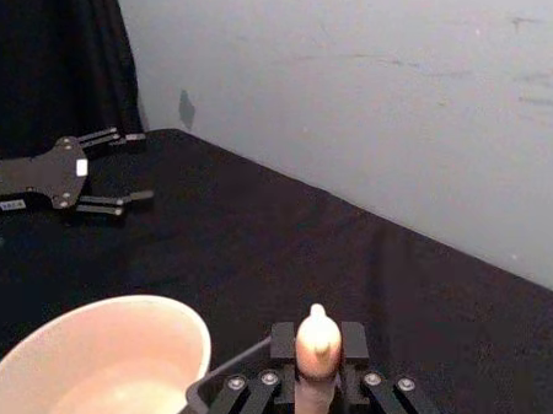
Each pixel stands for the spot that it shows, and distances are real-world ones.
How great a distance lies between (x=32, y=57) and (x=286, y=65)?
1.916 feet

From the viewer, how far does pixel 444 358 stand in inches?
14.20

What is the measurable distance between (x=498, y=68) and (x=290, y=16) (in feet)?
0.869

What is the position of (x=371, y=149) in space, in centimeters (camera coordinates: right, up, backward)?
(10.6, 6.4, -53.2)

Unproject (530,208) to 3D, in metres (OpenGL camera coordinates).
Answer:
(0.215, -0.001, -0.401)

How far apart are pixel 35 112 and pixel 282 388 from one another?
966 millimetres

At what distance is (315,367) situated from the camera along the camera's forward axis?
15.0cm

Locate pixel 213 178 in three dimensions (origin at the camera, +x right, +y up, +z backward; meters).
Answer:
(-0.090, 0.041, -0.699)

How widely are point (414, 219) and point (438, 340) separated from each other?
0.553 ft

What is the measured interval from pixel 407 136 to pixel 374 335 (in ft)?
0.673

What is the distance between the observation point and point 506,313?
1.259ft

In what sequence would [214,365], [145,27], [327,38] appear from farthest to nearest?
[145,27]
[327,38]
[214,365]

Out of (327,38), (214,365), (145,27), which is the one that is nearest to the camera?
(214,365)

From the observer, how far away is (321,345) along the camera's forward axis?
0.149m

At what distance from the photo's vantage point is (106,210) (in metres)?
0.389

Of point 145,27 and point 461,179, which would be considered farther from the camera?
point 145,27

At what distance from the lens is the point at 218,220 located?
1.922 feet

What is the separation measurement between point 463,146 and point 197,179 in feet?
1.286

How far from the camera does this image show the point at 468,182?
0.442 meters

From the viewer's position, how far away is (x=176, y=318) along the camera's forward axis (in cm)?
33.2

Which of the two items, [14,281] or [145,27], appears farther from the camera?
[145,27]

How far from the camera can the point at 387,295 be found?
0.427 m
